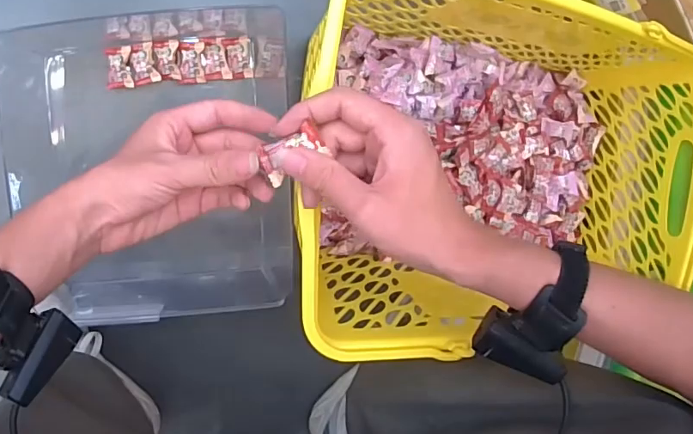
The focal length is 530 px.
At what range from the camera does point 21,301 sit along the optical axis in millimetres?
267

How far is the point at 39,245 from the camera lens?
0.283m

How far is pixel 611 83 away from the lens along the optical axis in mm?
604

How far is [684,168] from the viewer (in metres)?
0.527

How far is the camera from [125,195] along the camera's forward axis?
30.9 centimetres

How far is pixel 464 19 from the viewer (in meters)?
0.572

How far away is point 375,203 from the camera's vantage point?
0.301m

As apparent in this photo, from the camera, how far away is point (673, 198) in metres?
0.541

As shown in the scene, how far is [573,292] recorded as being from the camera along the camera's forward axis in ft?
0.987
